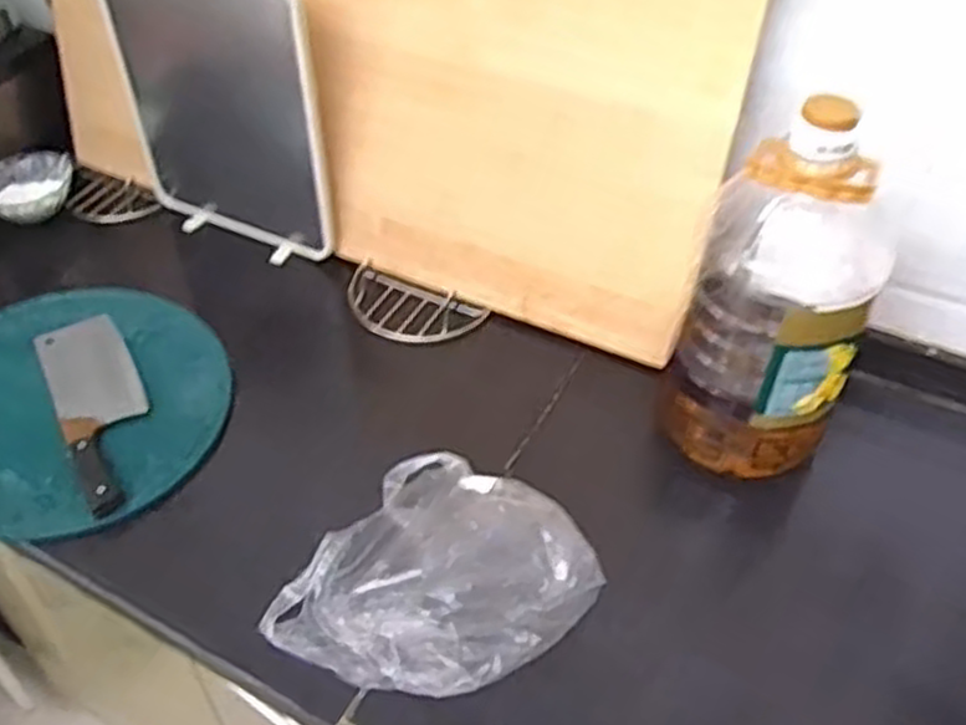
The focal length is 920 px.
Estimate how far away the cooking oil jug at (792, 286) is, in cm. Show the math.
Edges: (841, 95), (733, 477)
Actual size ~ 34.2 cm
Size in the image = sqrt((841 - 733)**2 + (477 - 95)**2) = 397 px
Depth = focal length * actual size / size in the image = 920 * 34.2 / 397 = 79.3 cm
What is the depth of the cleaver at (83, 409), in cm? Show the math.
Edges: (64, 326), (123, 504)
Actual size ~ 19.8 cm
Size in the image = sqrt((123 - 64)**2 + (504 - 326)**2) = 188 px
Depth = focal length * actual size / size in the image = 920 * 19.8 / 188 = 96.9 cm
